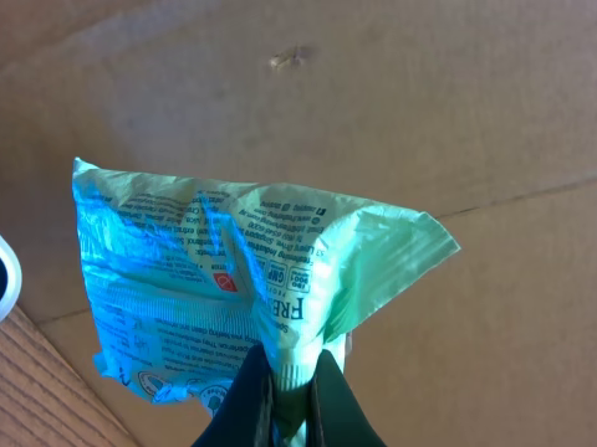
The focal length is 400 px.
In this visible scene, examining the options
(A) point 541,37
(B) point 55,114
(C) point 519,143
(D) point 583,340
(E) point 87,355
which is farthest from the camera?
(E) point 87,355

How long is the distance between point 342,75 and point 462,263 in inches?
4.81

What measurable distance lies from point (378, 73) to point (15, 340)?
26.6 centimetres

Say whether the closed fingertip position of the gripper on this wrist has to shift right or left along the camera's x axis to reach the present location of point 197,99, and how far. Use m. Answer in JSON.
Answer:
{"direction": "left", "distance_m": 0.050}

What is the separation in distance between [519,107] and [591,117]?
0.107ft

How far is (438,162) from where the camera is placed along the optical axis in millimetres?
200

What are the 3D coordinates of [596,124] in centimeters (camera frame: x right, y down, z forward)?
(13.6, -4.5, 18.3)

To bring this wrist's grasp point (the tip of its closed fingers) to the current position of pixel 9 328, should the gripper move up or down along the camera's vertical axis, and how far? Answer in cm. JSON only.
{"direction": "down", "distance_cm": 3.1}

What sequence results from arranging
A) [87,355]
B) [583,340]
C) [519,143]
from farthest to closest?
[87,355], [583,340], [519,143]

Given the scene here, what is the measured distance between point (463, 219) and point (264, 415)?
0.177 meters

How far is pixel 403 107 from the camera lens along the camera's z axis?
0.623 feet

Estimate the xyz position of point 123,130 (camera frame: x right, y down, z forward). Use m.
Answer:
(-0.093, -0.049, 0.213)

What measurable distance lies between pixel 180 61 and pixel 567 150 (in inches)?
7.45

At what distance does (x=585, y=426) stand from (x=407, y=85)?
0.866ft

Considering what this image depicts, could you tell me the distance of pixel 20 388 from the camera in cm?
24.7

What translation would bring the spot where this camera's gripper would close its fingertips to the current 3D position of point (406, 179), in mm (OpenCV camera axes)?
(55, -57, 111)

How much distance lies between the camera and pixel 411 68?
0.182m

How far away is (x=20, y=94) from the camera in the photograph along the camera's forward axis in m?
0.208

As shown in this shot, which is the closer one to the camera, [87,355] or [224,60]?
[224,60]

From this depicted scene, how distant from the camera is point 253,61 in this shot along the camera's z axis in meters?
0.189

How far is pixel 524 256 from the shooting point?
218mm

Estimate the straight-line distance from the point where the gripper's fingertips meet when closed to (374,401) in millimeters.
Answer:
220

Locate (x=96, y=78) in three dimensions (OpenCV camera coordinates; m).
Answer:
(-0.102, -0.073, 0.201)

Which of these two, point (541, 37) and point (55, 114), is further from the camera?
point (55, 114)

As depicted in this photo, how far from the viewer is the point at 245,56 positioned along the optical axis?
18.8 cm

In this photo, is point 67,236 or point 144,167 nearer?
point 144,167

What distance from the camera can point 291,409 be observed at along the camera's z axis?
7.7 centimetres
